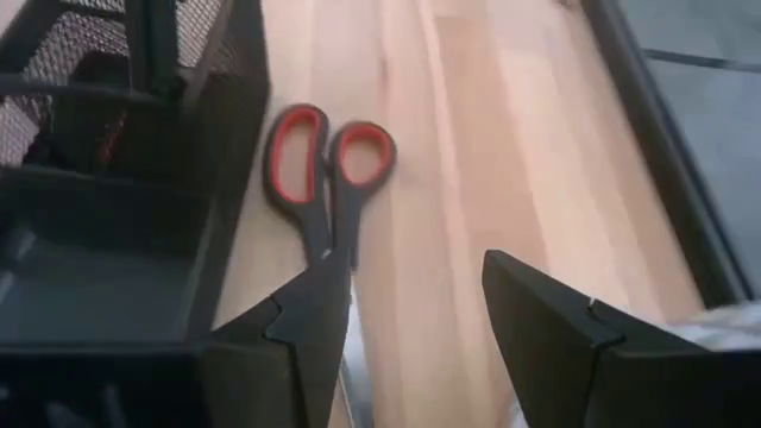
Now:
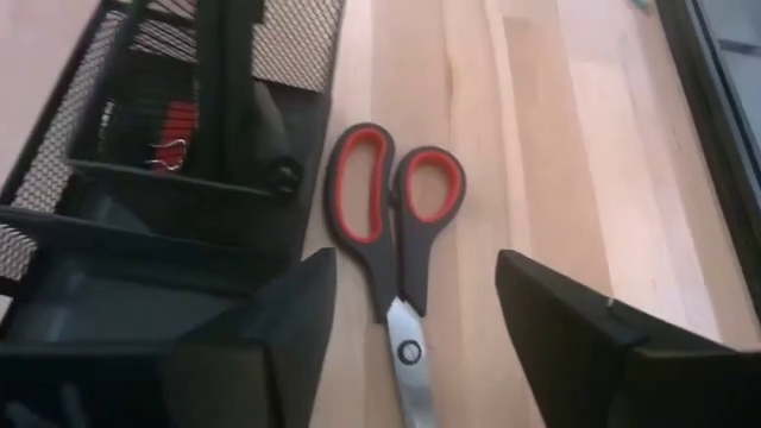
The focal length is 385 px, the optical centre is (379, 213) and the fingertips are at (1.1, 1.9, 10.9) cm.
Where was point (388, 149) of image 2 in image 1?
[323, 124]
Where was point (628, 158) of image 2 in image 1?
[557, 135]
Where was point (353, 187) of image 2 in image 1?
[291, 159]
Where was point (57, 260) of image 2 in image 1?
[15, 225]
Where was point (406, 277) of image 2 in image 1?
[337, 234]
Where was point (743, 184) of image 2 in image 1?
[668, 156]
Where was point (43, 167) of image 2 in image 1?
out of view
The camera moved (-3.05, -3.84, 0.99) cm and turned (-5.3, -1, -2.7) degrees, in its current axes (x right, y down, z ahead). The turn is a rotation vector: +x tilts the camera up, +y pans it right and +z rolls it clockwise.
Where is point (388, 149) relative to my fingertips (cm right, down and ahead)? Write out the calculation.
Match in image 1: (323, 124)
Lens distortion: small
Without the rotation = (323, 124) rotated by (5.3, 1, 2.7) degrees = (334, 83)
Shift in y = 83 - 149 = -66 px
Pixels from centre = 83 - 213 = -130 px
Depth = (focal length × move down - pixels from centre × move ahead) / shift = (385 × (-3.84) - (-130) × 0.99) / (-66) = (-1478.4 - (-128.7)) / (-66) = -1349.7 / (-66) = 20.4 cm
Right of the camera = (x - centre x) × depth / focal length = (388 - 379) × 20.4 / 385 = 0.5 cm
Down from the camera = (y - centre y) × depth / focal length = (149 - 213) × 20.4 / 385 = -3.4 cm
Offset = (right, down, depth) - fingertips = (0.5, -3.4, 20.4) - (1.1, 1.9, 10.9) = (-0.6, -5.3, 9.5) cm
Would the fingertips close on that exact spot? no
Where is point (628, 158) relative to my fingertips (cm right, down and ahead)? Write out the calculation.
Match in image 1: (557, 135)
Lens distortion: small
Without the rotation = (557, 135) rotated by (5.3, 1, 2.7) degrees = (574, 105)
Shift in x = 574 - 628 = -54 px
Pixels from centre = 574 - 379 = 195 px
Depth = (focal length × move right - pixels from centre × move ahead) / shift = (385 × (-3.05) - 195 × 0.99) / (-54) = (-1174.25 - 193.05) / (-54) = -1367.3 / (-54) = 25.3 cm
Right of the camera ≈ 16.6 cm
Down from the camera ≈ -3.6 cm
Offset = (right, down, depth) - fingertips = (16.6, -3.6, 25.3) - (1.1, 1.9, 10.9) = (15.5, -5.5, 14.4) cm
Would the fingertips close on that exact spot? no
